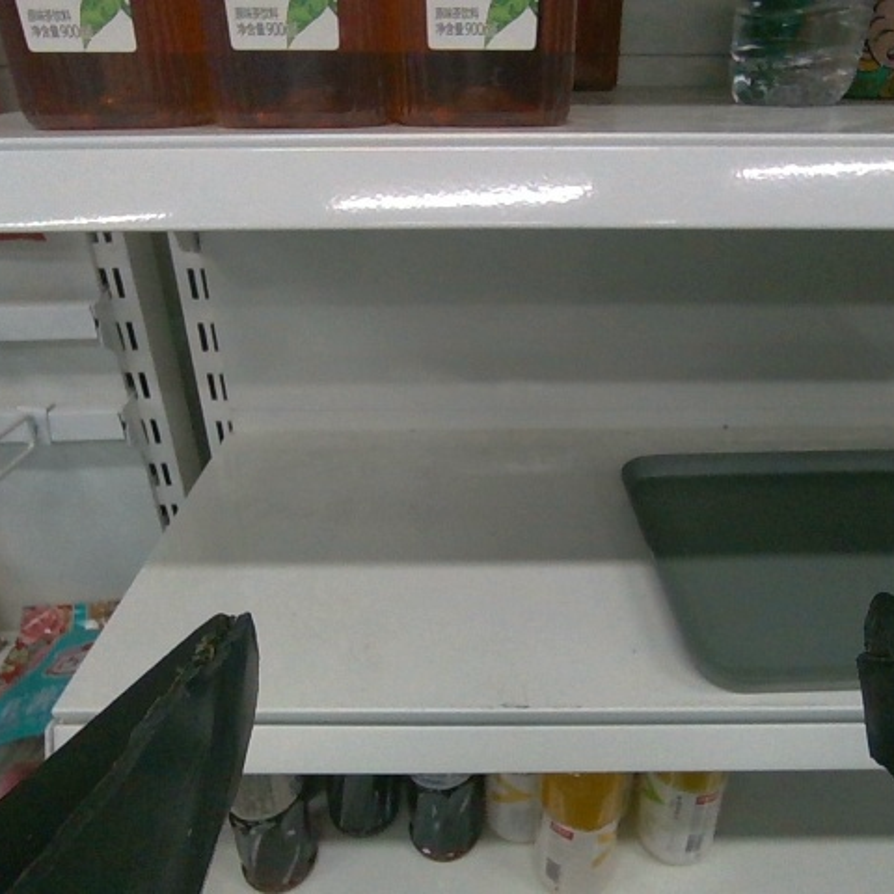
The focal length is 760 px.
**distance left right from fingers to the brown bottles at column 284, row 56?**
left by 8.0 cm

**Given the gripper's current pointing direction, how far ahead of the fingertips is the brown bottles at column 284, row 56?**
23.6 cm

